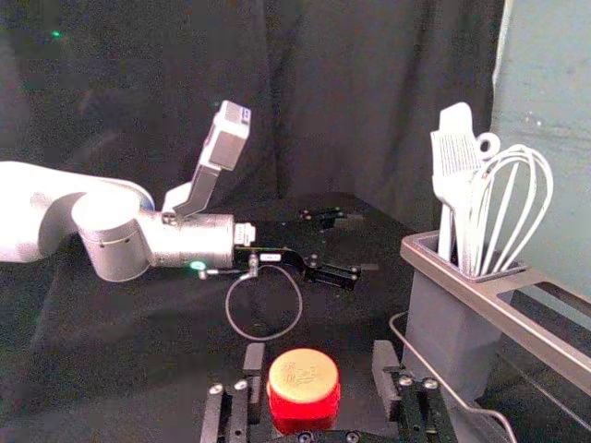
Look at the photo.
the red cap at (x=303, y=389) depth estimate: 14.2 centimetres.
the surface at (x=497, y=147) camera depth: 25.3 centimetres.
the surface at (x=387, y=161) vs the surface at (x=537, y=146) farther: The surface at (x=387, y=161).
